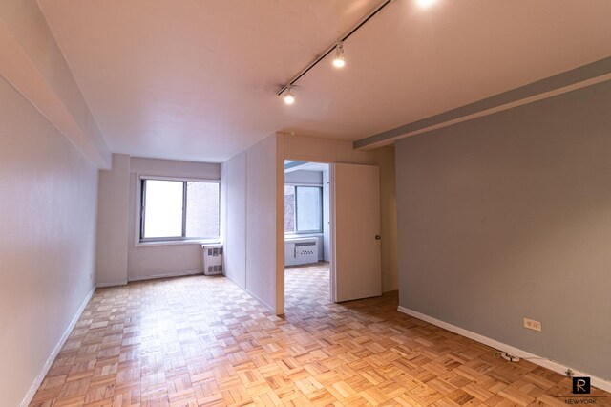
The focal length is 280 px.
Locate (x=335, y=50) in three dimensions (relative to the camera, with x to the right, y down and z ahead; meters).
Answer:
(0.20, -1.01, 1.82)

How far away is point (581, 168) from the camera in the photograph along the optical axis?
2.26 m

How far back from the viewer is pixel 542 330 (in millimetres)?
2445

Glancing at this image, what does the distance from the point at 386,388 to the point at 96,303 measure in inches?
169

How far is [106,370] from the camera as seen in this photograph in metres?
2.41

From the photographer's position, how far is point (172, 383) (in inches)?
87.4

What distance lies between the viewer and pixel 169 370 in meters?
2.41

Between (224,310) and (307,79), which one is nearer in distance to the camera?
(307,79)

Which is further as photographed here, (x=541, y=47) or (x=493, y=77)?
(x=493, y=77)

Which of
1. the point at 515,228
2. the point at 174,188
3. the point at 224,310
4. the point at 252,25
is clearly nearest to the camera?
the point at 252,25

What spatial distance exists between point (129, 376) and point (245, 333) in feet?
3.76

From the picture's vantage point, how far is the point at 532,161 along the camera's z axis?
255cm

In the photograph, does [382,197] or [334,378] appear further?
[382,197]

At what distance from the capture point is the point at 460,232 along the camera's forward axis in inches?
123

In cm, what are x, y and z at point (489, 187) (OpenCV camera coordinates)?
(190, -16, 286)

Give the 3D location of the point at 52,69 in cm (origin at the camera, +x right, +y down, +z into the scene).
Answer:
(-157, -84, 172)

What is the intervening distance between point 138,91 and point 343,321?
10.9 ft

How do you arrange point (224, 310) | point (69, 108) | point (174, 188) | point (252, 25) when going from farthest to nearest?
1. point (174, 188)
2. point (224, 310)
3. point (69, 108)
4. point (252, 25)

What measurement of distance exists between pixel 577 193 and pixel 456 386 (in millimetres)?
1846

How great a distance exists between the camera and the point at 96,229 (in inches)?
197

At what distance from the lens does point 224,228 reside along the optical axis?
6055 mm

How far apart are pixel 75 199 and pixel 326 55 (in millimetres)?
3409

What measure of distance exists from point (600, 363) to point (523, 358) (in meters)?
0.52
